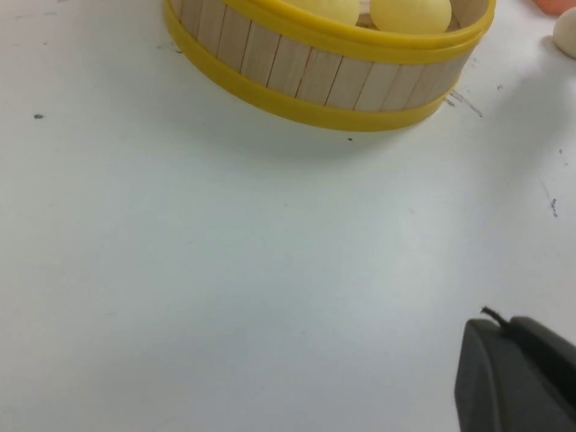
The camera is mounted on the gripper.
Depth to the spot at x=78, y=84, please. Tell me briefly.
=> Along the camera's viewing axis, the spot at x=78, y=84 is 31 cm out.
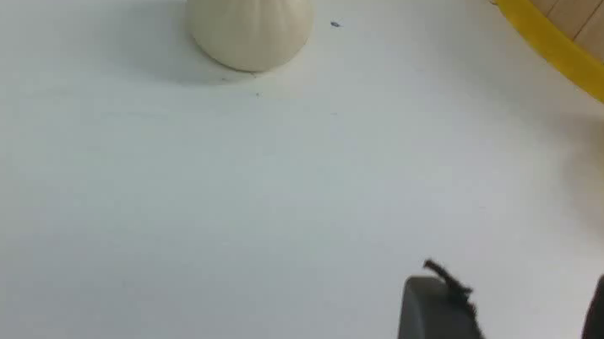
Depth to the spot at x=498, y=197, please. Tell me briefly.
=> Along the camera's viewing axis, the spot at x=498, y=197 is 30 cm out.
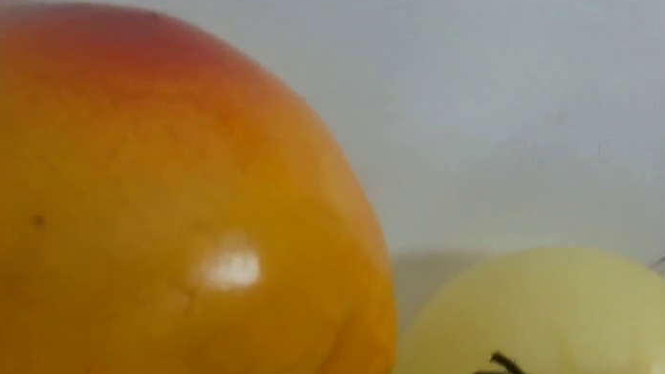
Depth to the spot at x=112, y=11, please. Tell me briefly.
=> Along the camera's viewing axis, the spot at x=112, y=11 is 11 cm out.
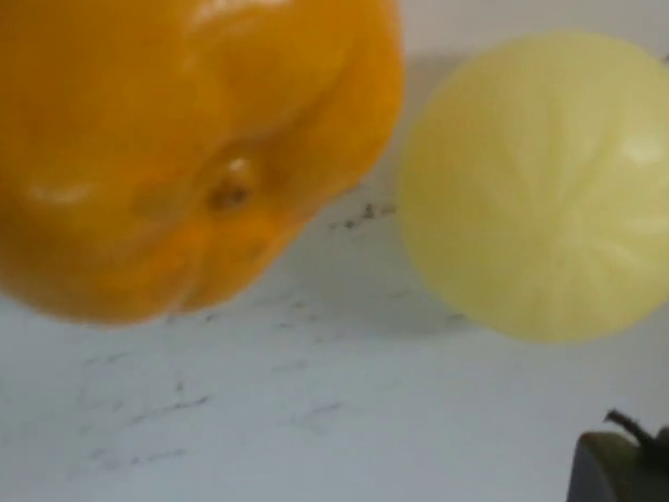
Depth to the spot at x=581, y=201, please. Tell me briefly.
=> Along the camera's viewing axis, the spot at x=581, y=201 is 16 cm out.
